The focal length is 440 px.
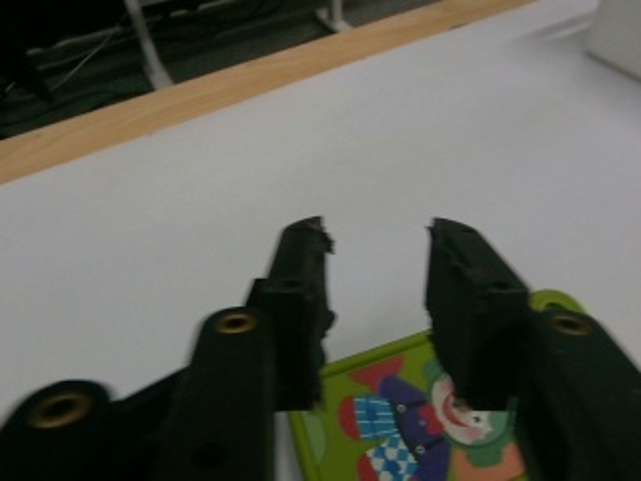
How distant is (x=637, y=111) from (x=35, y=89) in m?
1.580

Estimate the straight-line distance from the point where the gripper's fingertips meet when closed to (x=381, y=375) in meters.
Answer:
0.097

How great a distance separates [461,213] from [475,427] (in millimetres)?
135

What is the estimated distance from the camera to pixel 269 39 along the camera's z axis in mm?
1825

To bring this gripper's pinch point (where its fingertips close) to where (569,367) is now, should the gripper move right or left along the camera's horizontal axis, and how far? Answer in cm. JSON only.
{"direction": "right", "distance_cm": 2.2}

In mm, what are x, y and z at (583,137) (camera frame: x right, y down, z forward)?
(193, -76, 310)

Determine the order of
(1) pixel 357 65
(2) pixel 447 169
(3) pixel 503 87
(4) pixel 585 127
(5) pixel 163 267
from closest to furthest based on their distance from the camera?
(5) pixel 163 267, (2) pixel 447 169, (4) pixel 585 127, (3) pixel 503 87, (1) pixel 357 65

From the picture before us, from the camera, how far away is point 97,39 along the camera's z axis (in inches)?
73.01

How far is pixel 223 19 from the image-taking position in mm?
1934

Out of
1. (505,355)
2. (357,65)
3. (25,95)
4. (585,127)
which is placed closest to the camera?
(505,355)

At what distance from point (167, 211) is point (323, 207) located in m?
0.102

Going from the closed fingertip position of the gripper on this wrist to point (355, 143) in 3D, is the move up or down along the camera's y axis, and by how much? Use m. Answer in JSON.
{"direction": "up", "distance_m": 0.079}

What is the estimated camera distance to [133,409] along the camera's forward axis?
65 millimetres

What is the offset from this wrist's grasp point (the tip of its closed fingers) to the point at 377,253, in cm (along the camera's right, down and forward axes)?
(2.0, 0.0, 14.1)

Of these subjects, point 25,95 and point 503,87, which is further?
point 25,95

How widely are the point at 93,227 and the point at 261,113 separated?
0.506 feet

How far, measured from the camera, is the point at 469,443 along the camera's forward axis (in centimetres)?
17.3

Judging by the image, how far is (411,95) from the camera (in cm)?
35.8

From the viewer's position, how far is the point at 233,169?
1.019 feet

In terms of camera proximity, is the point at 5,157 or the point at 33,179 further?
the point at 5,157

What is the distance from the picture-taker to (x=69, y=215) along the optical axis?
0.950 feet

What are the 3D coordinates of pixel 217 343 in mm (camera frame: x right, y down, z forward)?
(-16, 16, 70)

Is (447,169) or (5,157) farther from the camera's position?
(5,157)

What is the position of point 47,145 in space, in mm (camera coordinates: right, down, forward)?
(-228, -80, 370)

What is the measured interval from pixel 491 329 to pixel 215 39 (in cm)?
201.1

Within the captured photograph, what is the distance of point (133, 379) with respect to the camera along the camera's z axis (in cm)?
21.2

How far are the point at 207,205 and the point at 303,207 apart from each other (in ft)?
0.208
